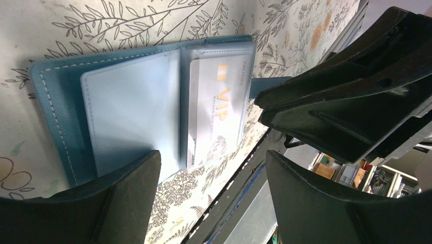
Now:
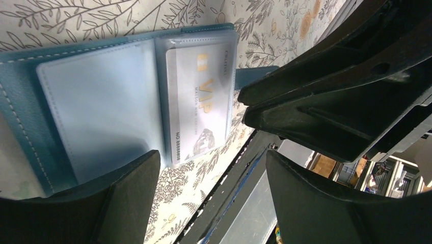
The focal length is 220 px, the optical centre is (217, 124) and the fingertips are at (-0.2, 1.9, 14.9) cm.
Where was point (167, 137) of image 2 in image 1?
[184, 143]
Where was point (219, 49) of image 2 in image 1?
[238, 60]
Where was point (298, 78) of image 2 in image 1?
[310, 87]
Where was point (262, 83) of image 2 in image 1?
[278, 88]
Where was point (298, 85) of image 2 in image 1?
[311, 92]
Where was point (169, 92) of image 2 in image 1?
[190, 100]
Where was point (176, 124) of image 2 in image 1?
[194, 130]
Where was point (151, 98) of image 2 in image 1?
[173, 105]
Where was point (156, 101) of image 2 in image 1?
[176, 109]
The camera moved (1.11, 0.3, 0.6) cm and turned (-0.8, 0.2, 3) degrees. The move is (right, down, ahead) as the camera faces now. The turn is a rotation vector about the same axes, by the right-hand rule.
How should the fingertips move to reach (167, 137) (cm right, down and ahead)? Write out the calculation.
Same point in image 1: (184, 143)
Lens distortion: small
Corrected for the turn = (184, 143) rotated by (0.8, -0.2, -3) degrees = (184, 142)
Parallax in x = 184 - 167 = 17 px
Pixels from centre = 184 - 217 = -33 px
Depth = (focal length × move right - pixels from centre × move ahead) / parallax = (220 × 1.11 - (-33) × 0.6) / 17 = (244.2 - (-19.8)) / 17 = 264 / 17 = 15.5 cm
Right of the camera = (x - centre x) × depth / focal length = (167 - 217) × 15.5 / 220 = -3.5 cm
Down from the camera = (y - centre y) × depth / focal length = (137 - 124) × 15.5 / 220 = 0.9 cm
Offset = (right, down, depth) - fingertips = (-3.5, 0.9, 15.5) - (-0.2, 1.9, 14.9) = (-3.3, -1.0, 0.6) cm
Between the fingers? maybe
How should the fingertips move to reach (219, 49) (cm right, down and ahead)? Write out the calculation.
Same point in image 1: (238, 60)
Lens distortion: small
Corrected for the turn = (238, 60) rotated by (0.8, -0.2, -3) degrees = (234, 56)
Parallax in x = 234 - 219 = 15 px
Pixels from centre = 234 - 217 = 17 px
Depth = (focal length × move right - pixels from centre × move ahead) / parallax = (220 × 1.11 - 17 × 0.6) / 15 = (244.2 - 10.2) / 15 = 234 / 15 = 15.6 cm
Right of the camera = (x - centre x) × depth / focal length = (219 - 217) × 15.6 / 220 = 0.1 cm
Down from the camera = (y - centre y) × depth / focal length = (49 - 124) × 15.6 / 220 = -5.3 cm
Offset = (right, down, depth) - fingertips = (0.1, -5.3, 15.6) - (-0.2, 1.9, 14.9) = (0.3, -7.2, 0.7) cm
Between the fingers? no
